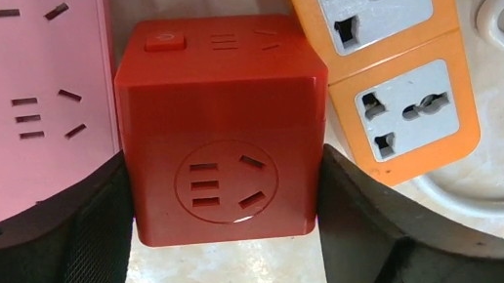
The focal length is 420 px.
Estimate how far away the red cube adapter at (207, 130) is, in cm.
11.7
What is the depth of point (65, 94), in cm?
13.9
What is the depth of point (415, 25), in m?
0.139
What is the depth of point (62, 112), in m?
0.141
